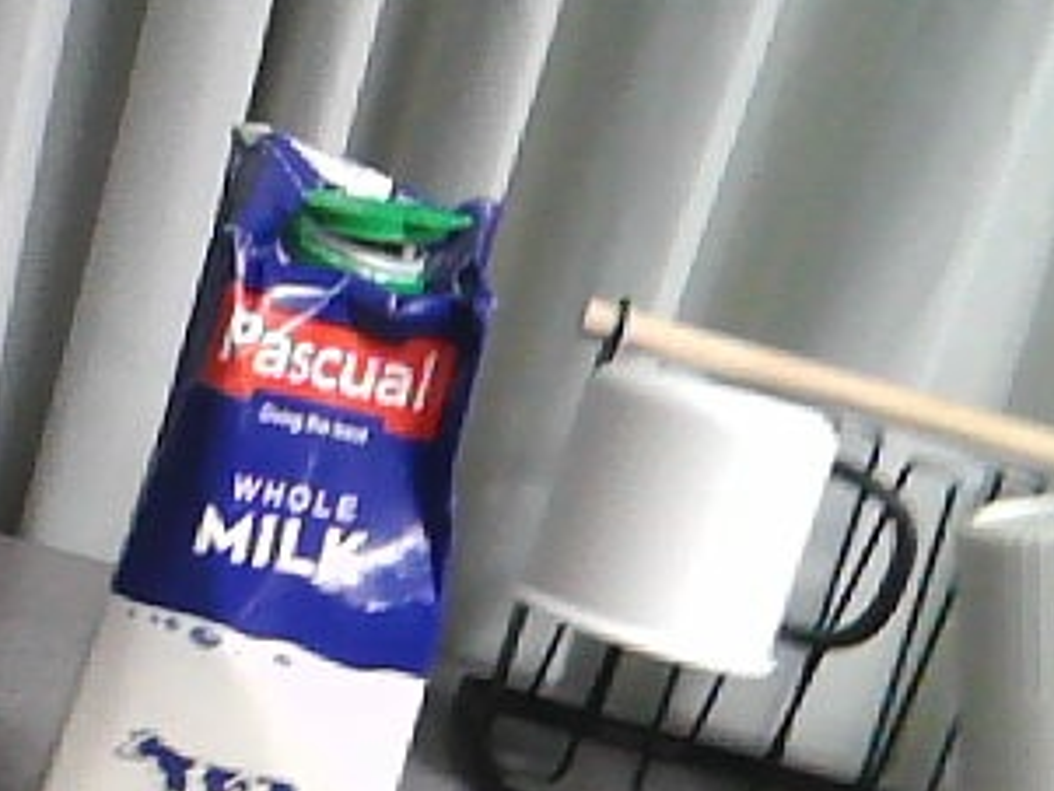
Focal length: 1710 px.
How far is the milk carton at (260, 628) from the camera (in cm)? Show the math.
Actual span: about 6.4 cm
Opposite edges: (114, 585), (422, 677)
Apparent span = sqrt((422 - 114)^2 + (677 - 585)^2) = 321 px
Distance from the camera = focal length * actual span / apparent span = 1710 * 6.4 / 321 = 34.1 cm
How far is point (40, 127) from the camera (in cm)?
72.6
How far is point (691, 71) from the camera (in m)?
0.721
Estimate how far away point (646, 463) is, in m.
0.556
